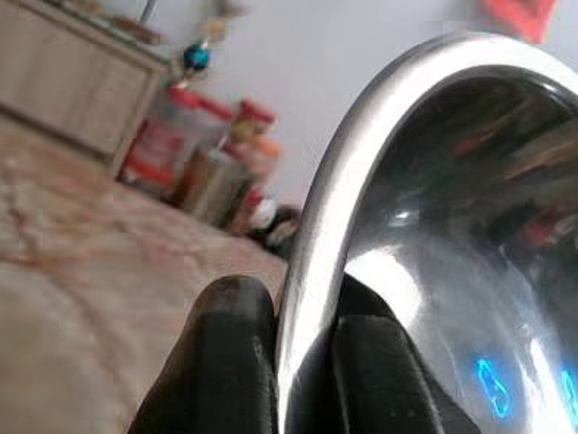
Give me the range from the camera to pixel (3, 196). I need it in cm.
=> 61.0 cm
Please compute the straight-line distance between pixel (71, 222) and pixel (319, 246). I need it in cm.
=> 61.7 cm
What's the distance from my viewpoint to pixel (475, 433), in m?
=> 0.068 m
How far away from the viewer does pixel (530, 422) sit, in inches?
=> 6.8 in
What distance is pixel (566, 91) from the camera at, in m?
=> 0.139 m
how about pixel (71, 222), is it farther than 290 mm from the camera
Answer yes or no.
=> yes
